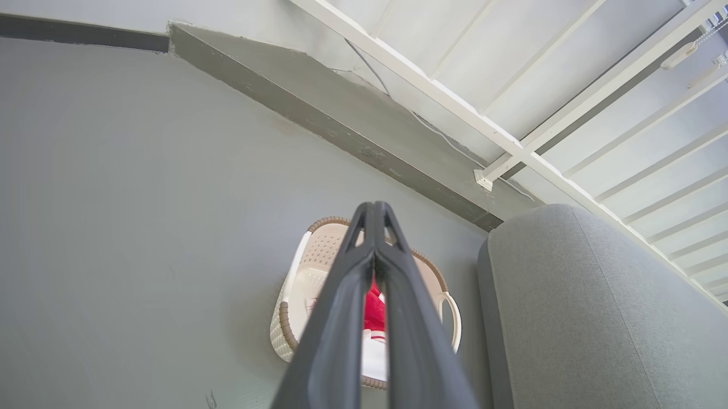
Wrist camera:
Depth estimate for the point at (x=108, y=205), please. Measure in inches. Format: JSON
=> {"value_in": 16.5}
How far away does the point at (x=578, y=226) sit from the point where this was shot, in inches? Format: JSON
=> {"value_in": 22.0}
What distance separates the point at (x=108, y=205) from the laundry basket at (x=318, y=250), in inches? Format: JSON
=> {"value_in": 13.3}
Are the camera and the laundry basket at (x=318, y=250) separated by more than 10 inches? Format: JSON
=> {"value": true}
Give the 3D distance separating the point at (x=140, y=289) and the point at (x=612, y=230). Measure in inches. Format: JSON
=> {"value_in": 34.3}
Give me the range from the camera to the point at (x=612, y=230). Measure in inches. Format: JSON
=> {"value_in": 22.4}
